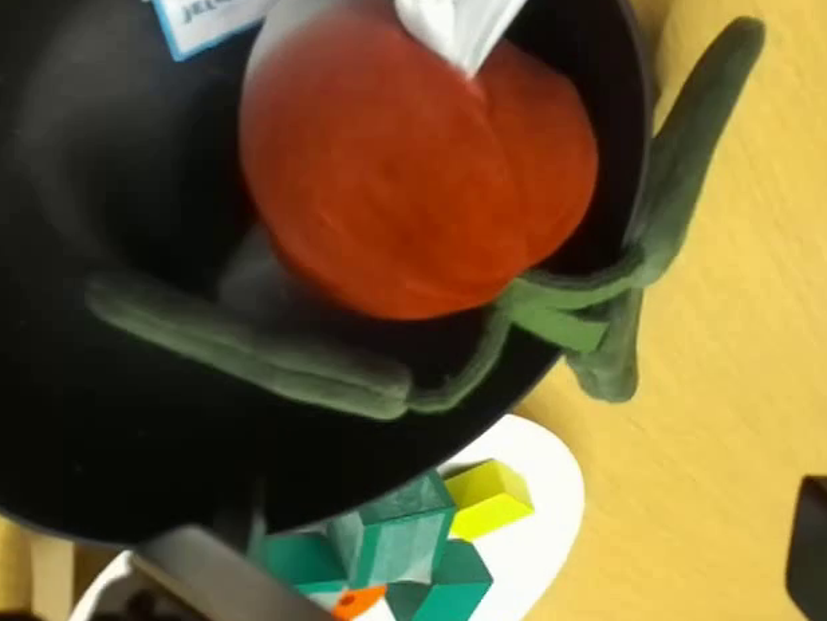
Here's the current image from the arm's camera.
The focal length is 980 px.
Give me the width of the red plush toy, please. Measure in metres. Round it.
approx. 0.08 m
From where the camera stands, is the red plush toy or the black bowl closer?
the red plush toy
How far would I have to move to get from the black bowl at (x=52, y=173) to the red plush toy at (x=422, y=166) in a straight line? Measure in metres. Round it.
approx. 0.09 m
